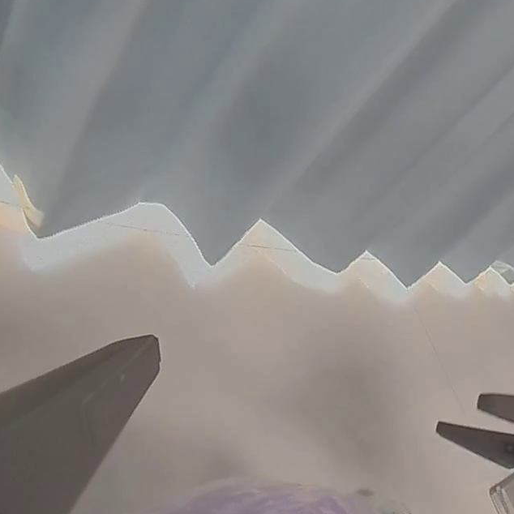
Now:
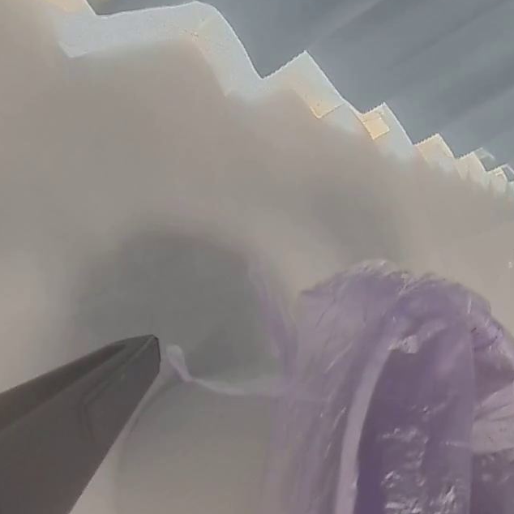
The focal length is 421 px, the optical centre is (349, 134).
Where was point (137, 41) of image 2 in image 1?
[91, 248]
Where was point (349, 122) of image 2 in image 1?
[328, 283]
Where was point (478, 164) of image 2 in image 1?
[499, 278]
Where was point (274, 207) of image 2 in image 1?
[238, 389]
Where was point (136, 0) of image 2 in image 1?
[75, 218]
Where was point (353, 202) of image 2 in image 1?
[335, 364]
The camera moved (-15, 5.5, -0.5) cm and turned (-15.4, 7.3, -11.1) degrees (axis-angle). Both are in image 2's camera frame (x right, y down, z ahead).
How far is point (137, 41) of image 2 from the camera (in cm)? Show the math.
In image 1: (91, 248)
Lens distortion: too large to triangulate
Estimated depth ≈ 44.0 cm
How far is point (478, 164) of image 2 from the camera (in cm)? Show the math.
In image 1: (499, 278)
Lens distortion: too large to triangulate
Estimated depth ≈ 119.6 cm
